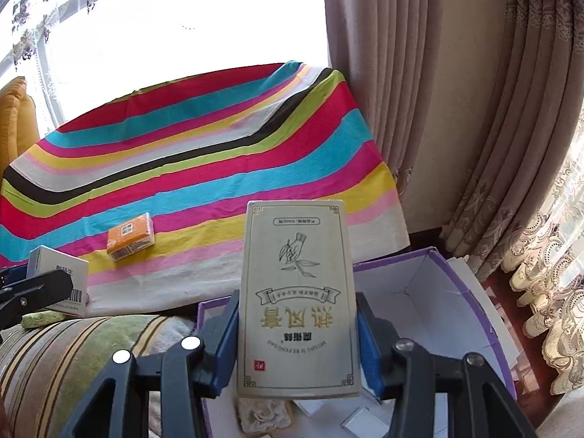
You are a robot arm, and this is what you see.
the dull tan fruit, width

not in this picture

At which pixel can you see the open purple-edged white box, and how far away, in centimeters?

428,287, 30.8 cm

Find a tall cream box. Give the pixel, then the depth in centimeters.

298,299, 10.2 cm

